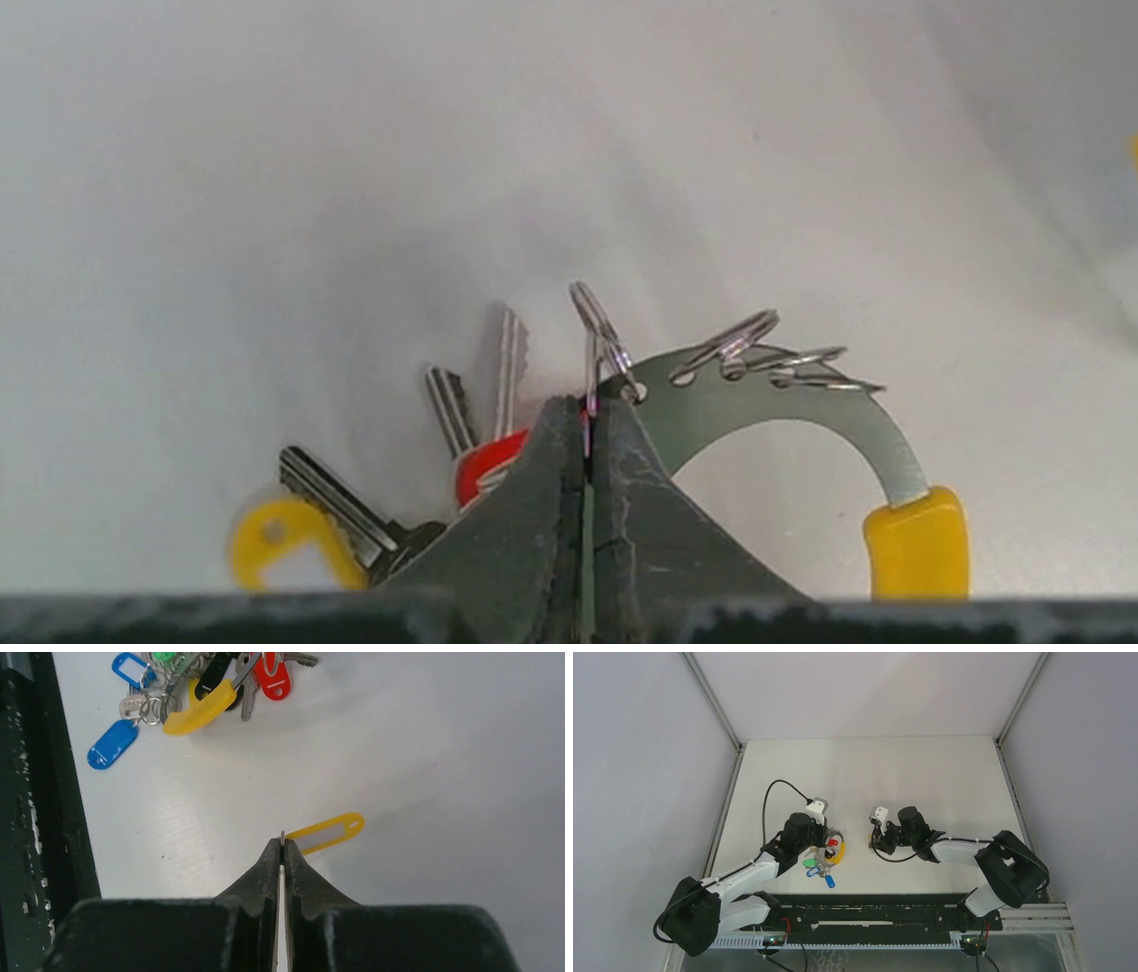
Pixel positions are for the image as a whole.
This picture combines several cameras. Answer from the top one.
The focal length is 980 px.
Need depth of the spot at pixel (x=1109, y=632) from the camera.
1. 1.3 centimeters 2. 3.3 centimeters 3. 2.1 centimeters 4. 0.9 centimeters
2
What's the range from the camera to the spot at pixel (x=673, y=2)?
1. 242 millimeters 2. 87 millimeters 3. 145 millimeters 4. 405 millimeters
1
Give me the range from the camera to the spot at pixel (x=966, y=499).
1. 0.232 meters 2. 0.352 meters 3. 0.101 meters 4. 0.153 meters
1
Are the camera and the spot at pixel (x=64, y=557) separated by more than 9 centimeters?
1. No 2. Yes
2
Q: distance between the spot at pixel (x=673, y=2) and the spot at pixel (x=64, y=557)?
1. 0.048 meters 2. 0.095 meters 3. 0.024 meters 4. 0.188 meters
4
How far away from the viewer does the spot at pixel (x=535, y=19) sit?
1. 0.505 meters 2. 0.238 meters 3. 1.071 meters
2
